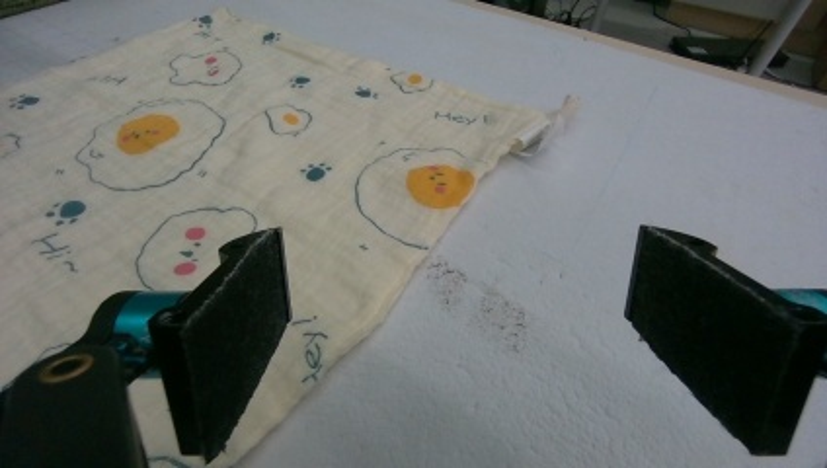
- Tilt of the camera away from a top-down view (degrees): 43°
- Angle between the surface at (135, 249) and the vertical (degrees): 89°
